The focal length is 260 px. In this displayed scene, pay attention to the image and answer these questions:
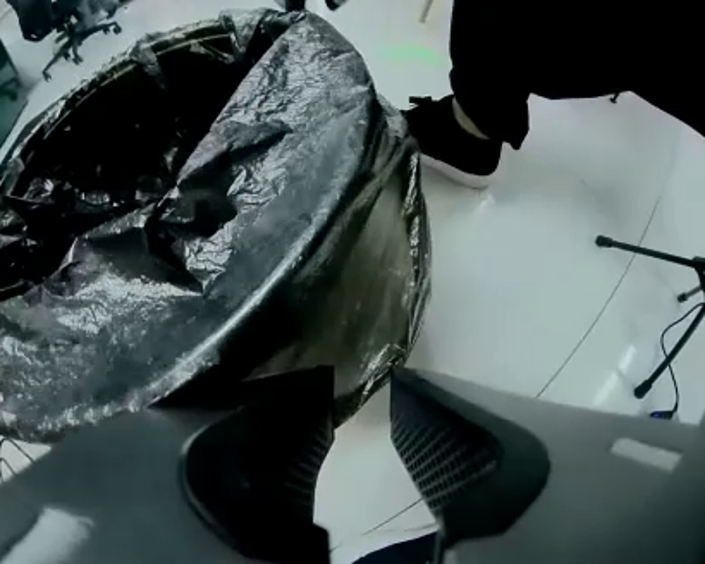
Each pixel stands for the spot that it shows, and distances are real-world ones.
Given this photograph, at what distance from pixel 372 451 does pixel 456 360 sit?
6.42 inches

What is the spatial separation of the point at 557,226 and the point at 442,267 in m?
0.267

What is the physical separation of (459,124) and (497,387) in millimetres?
407

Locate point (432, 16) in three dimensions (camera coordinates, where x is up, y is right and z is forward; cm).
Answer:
(113.7, 34.6, 74.9)

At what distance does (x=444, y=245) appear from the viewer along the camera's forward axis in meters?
0.400

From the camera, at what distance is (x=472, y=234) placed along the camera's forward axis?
1.328 feet

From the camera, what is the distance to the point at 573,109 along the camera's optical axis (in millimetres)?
551

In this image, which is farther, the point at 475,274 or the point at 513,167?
the point at 513,167

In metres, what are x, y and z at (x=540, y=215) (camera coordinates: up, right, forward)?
(0.117, 0.360, 0.418)

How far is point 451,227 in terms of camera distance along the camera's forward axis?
0.410m

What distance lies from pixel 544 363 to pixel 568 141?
577mm

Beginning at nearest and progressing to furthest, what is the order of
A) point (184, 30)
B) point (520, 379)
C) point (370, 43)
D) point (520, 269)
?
point (184, 30), point (520, 379), point (520, 269), point (370, 43)

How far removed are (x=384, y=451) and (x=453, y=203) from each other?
39.6cm

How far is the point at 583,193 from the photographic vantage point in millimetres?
437

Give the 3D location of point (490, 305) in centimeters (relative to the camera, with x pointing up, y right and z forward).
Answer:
(-3.9, 20.9, 36.8)

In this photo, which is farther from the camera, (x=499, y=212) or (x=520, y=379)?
(x=499, y=212)

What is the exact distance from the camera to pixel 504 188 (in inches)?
17.21

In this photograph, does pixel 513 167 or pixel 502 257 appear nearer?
pixel 502 257

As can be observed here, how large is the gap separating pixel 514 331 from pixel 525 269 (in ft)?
0.355

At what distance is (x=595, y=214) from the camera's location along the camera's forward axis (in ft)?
1.378

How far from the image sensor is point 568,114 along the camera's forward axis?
53.8 centimetres

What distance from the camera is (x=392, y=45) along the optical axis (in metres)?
0.626

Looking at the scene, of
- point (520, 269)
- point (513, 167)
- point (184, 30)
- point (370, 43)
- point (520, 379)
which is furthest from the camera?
point (370, 43)
